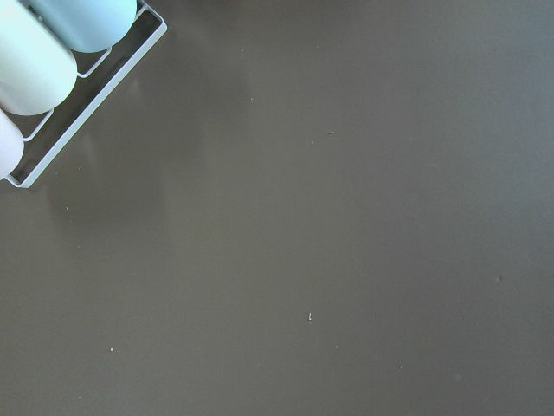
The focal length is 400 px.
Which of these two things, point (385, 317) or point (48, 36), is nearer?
point (48, 36)

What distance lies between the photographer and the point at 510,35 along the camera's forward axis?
1.422 feet

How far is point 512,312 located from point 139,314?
392 millimetres

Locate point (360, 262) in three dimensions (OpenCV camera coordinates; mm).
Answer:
(87, 54, 424)

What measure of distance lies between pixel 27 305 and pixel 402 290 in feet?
1.292

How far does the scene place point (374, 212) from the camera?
0.426 meters

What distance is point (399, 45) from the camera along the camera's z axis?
432mm

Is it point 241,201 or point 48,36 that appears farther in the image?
point 241,201

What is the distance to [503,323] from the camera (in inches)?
16.63

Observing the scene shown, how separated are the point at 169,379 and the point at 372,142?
32.7 centimetres

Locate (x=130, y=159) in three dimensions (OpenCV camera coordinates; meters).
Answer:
(-0.156, -0.054, 0.426)

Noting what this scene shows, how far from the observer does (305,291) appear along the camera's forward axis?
0.422 m

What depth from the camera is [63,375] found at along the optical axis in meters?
0.418

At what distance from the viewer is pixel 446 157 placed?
1.406 feet

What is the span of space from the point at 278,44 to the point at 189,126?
0.130 m

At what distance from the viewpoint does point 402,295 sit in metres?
0.423

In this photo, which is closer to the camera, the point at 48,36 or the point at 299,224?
the point at 48,36

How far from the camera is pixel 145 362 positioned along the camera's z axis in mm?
419

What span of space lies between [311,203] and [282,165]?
50 mm

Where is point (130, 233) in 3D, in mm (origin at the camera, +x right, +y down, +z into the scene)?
(-155, 24, 423)

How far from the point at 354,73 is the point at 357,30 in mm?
47
